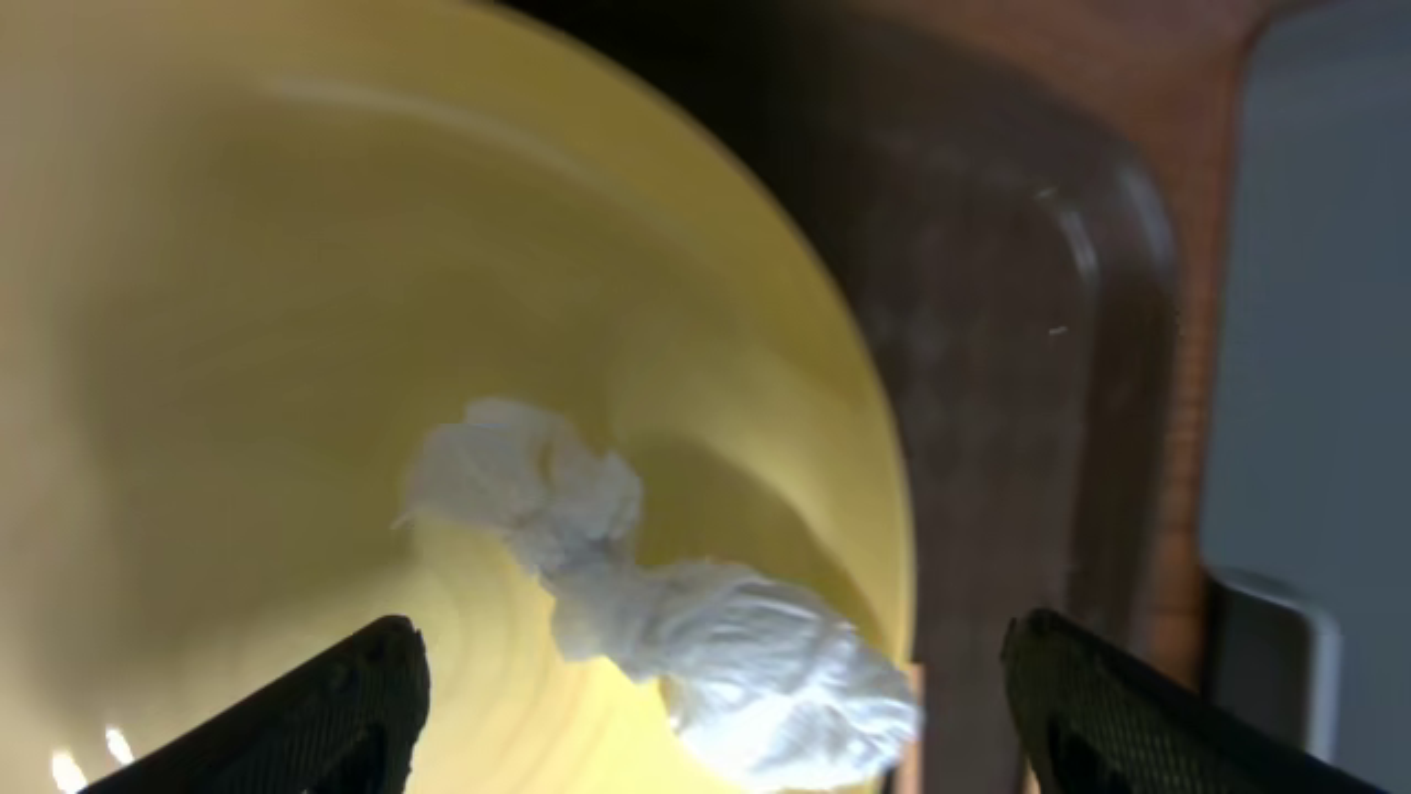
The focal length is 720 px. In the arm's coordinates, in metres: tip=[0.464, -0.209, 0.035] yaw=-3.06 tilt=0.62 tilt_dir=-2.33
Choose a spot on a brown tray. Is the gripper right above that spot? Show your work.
Brown tray: pixel (973, 201)
Spot straight below the gripper: (646, 607)
Gap right in the picture ≈ 0.086 m
Gap up in the picture ≈ 0.075 m
Picture right, in the arm's axes = (cos(yaw), sin(yaw)) = (cos(-3.06), sin(-3.06)) = (-0.997, -0.082)
Picture up, in the arm's axes = (-sin(yaw), cos(yaw)) = (0.082, -0.997)
Move = gap right * picture right + gap up * picture up = 0.086 * (-0.997, -0.082) + 0.075 * (0.082, -0.997) = (-0.080, -0.082) m
Goal = tip + move = (0.464, -0.209) + (-0.080, -0.082) = (0.384, -0.291) m
Length of the move = sqrt((-0.080)^2 + (-0.082)^2) = 0.115 m
Lined up (within 0.02 m)? 0.115 >= 0.02, so no
